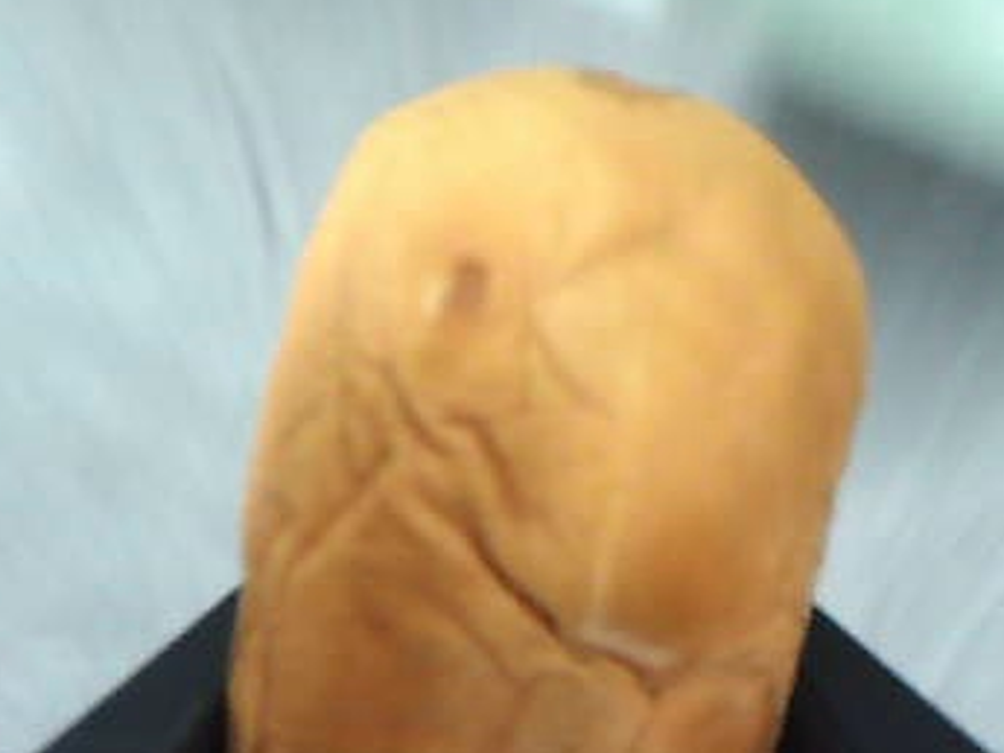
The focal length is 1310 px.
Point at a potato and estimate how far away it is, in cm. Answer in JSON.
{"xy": [541, 550], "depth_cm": 8.6}
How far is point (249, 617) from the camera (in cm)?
9.5
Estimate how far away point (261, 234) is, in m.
0.24
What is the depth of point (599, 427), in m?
0.09
